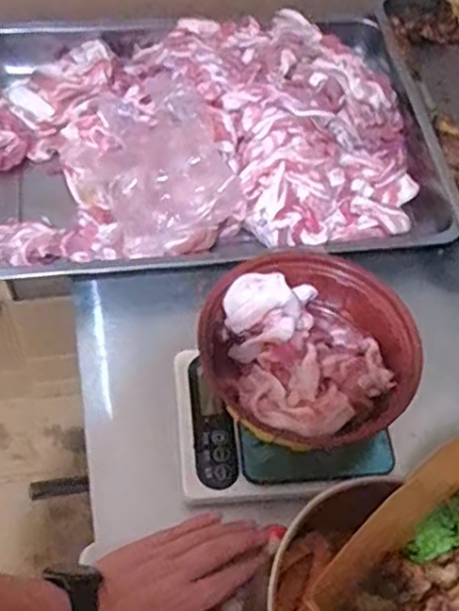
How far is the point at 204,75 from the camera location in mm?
692

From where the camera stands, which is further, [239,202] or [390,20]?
[390,20]

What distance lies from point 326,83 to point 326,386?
33.7cm

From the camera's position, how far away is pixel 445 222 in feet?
2.18

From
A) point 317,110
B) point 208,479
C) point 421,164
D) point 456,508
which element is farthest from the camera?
point 421,164

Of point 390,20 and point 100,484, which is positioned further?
point 390,20

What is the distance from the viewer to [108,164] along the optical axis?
2.108ft

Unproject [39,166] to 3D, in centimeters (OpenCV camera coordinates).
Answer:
(-20.2, -14.7, 70.3)

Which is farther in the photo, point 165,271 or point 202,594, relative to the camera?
point 165,271

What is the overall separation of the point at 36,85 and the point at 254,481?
1.509ft

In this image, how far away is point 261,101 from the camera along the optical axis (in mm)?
672

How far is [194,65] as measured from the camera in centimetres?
70.5

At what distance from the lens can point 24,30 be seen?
75.5 centimetres

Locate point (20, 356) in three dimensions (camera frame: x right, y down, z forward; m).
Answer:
(-0.410, 0.101, 1.292)

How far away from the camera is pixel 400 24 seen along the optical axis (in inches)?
31.31

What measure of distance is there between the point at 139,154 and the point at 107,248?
9.4cm

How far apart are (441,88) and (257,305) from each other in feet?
1.40

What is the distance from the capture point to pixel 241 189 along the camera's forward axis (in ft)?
2.13

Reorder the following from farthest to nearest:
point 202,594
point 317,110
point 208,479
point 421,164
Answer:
point 421,164 > point 317,110 > point 208,479 > point 202,594

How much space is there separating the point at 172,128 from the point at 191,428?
0.27 metres

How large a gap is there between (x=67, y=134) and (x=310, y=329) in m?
0.33

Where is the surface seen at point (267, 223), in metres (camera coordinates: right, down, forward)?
(0.036, -0.078, 0.637)

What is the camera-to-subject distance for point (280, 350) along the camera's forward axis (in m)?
0.54
